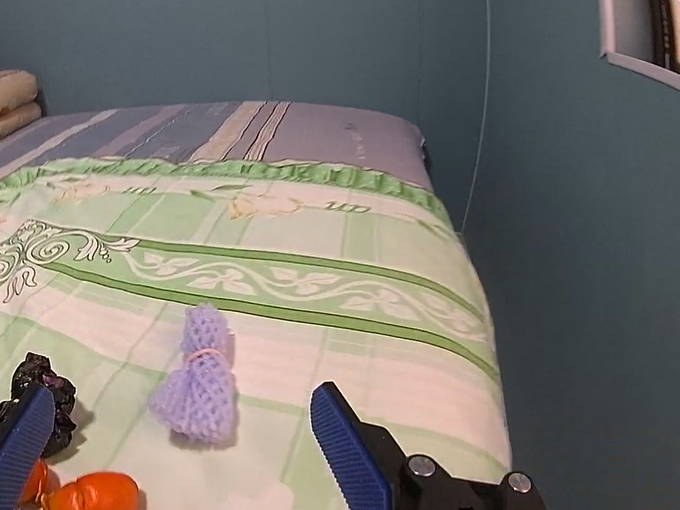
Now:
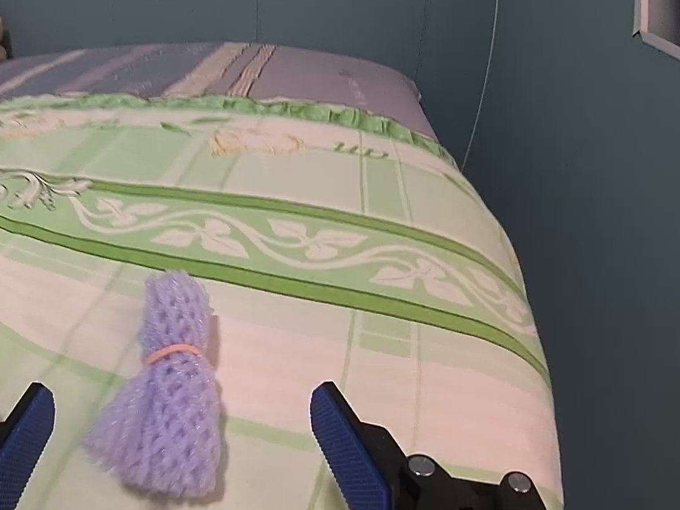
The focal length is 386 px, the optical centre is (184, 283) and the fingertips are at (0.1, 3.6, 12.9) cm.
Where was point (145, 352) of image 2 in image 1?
[185, 355]
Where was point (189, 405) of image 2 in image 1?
[214, 383]
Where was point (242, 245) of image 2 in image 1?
[251, 287]
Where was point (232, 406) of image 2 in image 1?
[242, 389]
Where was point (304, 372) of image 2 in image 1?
[289, 366]
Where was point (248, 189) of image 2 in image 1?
[257, 245]
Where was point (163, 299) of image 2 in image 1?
[197, 320]
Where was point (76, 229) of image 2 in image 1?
[130, 277]
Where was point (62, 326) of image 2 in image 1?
[125, 344]
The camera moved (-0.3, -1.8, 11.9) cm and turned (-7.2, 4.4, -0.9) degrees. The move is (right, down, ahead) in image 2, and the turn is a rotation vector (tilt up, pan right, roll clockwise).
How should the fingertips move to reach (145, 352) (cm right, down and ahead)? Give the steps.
Match in image 1: (185, 355)
Lens distortion: small
With the camera's turn undone = (185, 355) rotated by (7.2, -4.4, 0.9) degrees = (155, 306)
Shift in y = 306 - 352 = -46 px
Pixels from centre = 306 - 283 = 23 px
Depth = (focal length · move down - pixels from centre · move ahead) / shift = (386 · (-1.8) - 23 · 11.9) / (-46) = (-694.8 - 273.7) / (-46) = -968.5 / (-46) = 21.1 cm
Right of the camera = (x - centre x) · depth / focal length = (145 - 184) · 21.1 / 386 = -2.1 cm
Down from the camera = (y - centre y) · depth / focal length = (352 - 283) · 21.1 / 386 = 3.8 cm
Offset = (right, down, depth) - fingertips = (-2.1, 3.8, 21.1) - (0.1, 3.6, 12.9) = (-2.2, 0.2, 8.2) cm
Is that point where the fingertips would close? no
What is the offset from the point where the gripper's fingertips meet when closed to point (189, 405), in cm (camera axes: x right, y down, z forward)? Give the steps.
Match in image 1: (214, 383)
Lens distortion: small
With the camera's turn undone = (214, 383) rotated by (7.2, -4.4, 0.9) degrees = (183, 333)
Shift in y = 333 - 405 = -72 px
Pixels from centre = 333 - 283 = 50 px
Depth = (focal length · move down - pixels from centre · move ahead) / shift = (386 · (-1.8) - 50 · 11.9) / (-72) = (-694.8 - 595) / (-72) = -1289.8 / (-72) = 17.9 cm
Right of the camera ≈ 0.3 cm
Down from the camera ≈ 5.8 cm
Offset = (right, down, depth) - fingertips = (0.3, 5.8, 17.9) - (0.1, 3.6, 12.9) = (0.2, 2.2, 5.0) cm
Is that point where the fingertips would close? no
